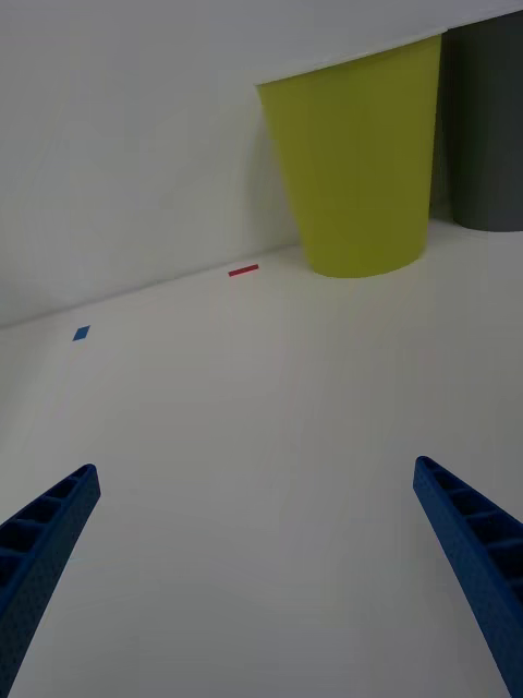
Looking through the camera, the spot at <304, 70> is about 399 mm away.
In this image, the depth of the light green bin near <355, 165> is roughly 440 mm.
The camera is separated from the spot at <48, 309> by 679 mm.
